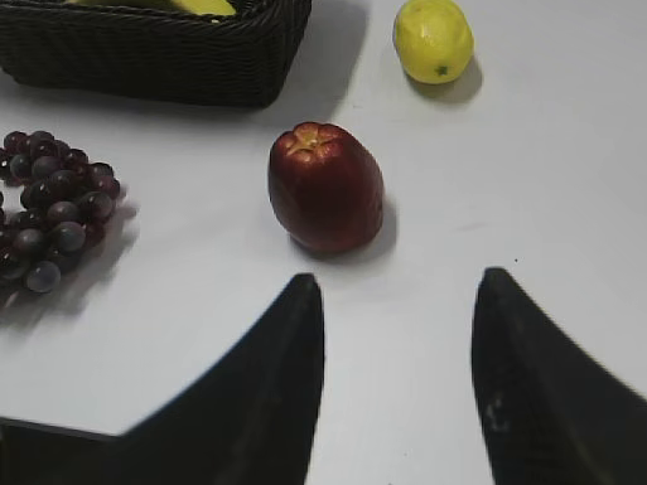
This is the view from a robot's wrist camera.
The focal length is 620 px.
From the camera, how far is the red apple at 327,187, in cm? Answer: About 37.0 centimeters.
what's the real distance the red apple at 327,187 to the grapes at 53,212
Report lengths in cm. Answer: About 19.2 centimeters.
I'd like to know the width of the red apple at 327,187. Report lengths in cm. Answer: About 7.2 centimeters.
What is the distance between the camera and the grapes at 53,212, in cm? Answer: About 41.3 centimeters.
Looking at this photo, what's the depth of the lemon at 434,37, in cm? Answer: About 48.1 centimeters.
